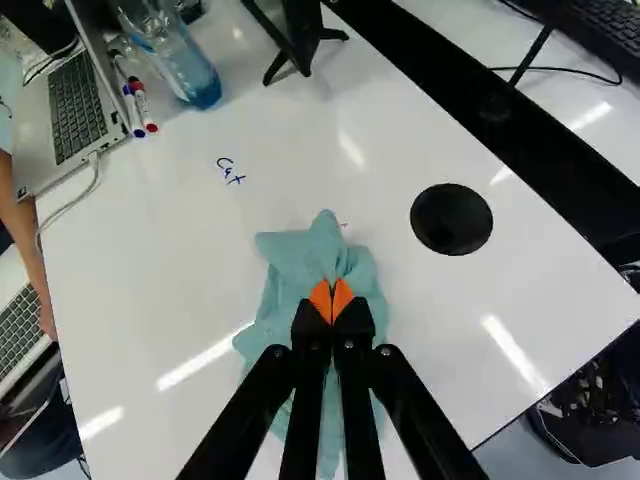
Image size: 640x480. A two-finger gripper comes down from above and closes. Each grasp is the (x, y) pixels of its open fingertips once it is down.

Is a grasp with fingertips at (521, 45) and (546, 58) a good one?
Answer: Yes

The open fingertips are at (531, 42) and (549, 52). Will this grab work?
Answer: Yes

